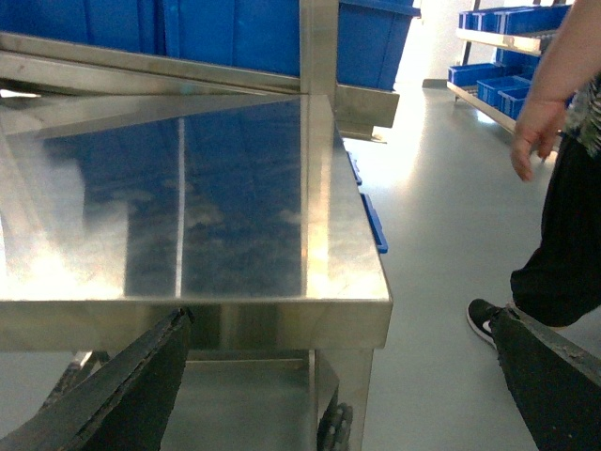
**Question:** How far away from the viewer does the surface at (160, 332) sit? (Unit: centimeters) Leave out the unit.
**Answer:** 8.9

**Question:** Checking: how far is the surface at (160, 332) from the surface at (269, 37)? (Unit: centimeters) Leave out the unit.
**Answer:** 73.2

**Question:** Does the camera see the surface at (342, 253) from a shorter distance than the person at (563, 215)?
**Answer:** Yes.

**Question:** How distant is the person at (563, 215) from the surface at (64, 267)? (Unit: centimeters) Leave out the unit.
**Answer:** 97.4

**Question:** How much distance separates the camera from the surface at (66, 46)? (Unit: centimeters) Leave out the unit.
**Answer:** 68.2

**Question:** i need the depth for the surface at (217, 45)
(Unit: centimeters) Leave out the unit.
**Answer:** 71.4

